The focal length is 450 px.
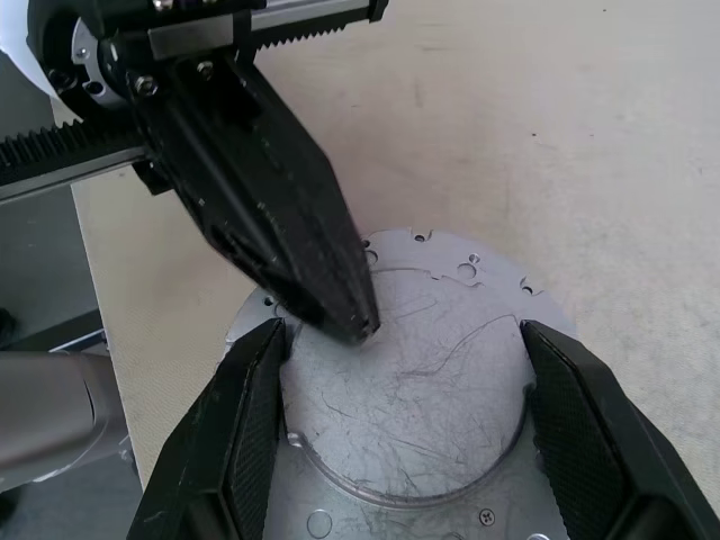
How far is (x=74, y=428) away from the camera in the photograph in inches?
12.58

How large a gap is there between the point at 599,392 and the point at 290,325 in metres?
0.064

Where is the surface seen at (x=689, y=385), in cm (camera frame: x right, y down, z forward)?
(10.5, 3.8, 13.7)

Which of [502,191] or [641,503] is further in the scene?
[502,191]

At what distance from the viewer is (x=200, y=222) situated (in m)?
0.090

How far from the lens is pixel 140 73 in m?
0.090

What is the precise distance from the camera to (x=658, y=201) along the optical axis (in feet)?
0.579

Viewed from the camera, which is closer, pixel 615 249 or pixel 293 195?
pixel 293 195

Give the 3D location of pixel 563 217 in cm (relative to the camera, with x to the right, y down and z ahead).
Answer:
(8.3, -1.9, 17.5)

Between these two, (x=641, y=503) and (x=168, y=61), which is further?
(x=168, y=61)

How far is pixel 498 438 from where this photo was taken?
8.7cm

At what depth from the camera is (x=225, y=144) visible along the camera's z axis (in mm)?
90

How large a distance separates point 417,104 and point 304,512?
180 millimetres

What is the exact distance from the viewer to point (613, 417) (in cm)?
6.9

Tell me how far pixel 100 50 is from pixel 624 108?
0.215 meters

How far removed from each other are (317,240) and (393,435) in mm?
41

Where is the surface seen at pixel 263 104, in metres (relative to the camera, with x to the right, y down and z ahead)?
(-0.020, -0.036, 0.097)

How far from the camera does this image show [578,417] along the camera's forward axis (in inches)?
2.91

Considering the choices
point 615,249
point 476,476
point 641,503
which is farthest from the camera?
point 615,249

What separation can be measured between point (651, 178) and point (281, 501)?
0.610ft

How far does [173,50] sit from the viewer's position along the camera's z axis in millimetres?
91

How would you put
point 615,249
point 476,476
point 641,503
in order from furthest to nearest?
point 615,249 > point 476,476 > point 641,503

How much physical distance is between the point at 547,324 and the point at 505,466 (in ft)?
0.111
